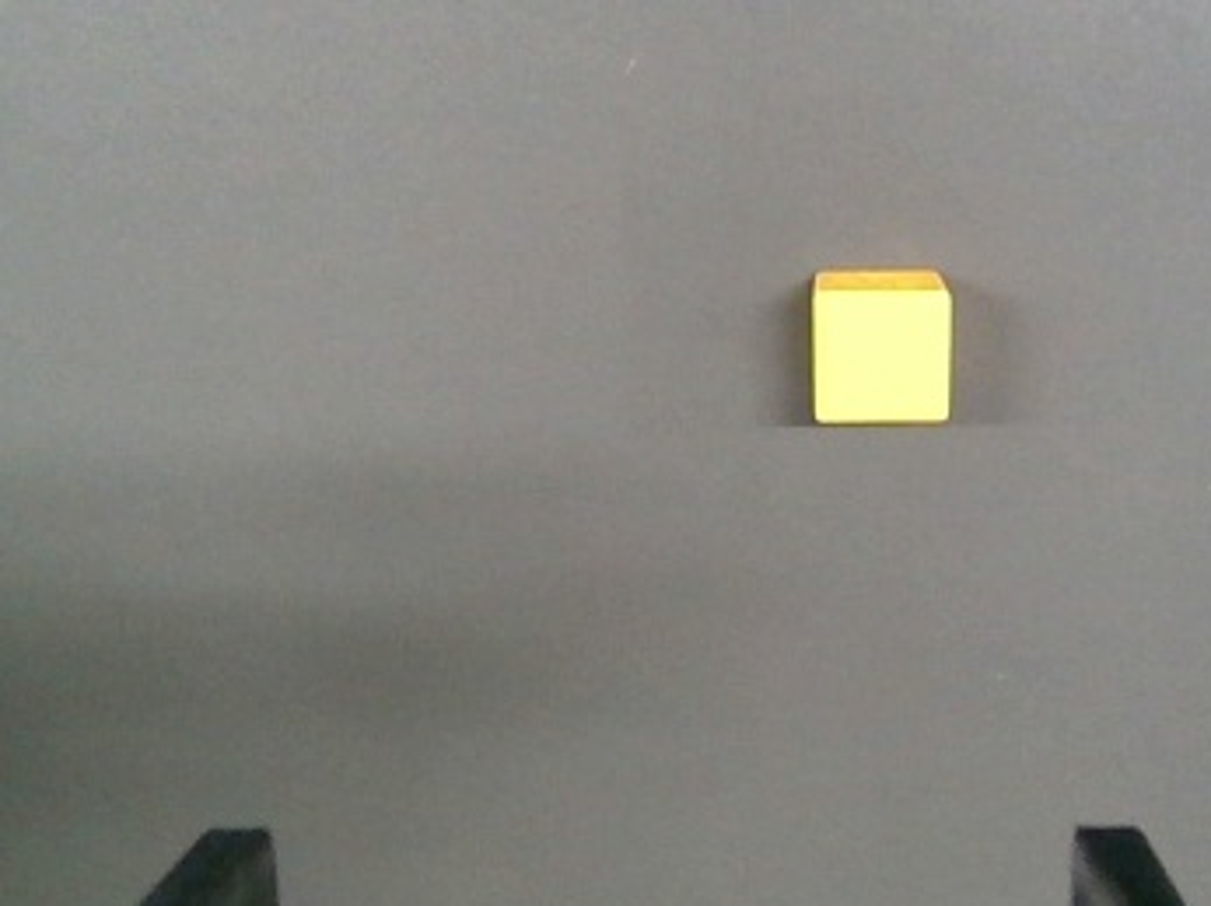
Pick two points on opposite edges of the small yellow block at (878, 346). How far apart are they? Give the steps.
Real span ~ 5.0 cm
Endpoints: (813, 346), (950, 346)
Apparent span = 950 - 813 = 137 px
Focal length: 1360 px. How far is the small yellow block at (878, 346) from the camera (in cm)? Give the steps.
Distance from the camera = focal length * real span / apparent span = 1360 * 5.0 / 137 = 49.6 cm
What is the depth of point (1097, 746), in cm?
58.8
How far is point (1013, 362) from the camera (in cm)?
55.3
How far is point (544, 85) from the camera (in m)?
0.538
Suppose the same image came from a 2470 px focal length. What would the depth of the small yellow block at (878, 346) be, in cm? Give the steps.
Distance from the camera = focal length * real span / apparent span = 2470 * 5.0 / 137 = 90.1 cm
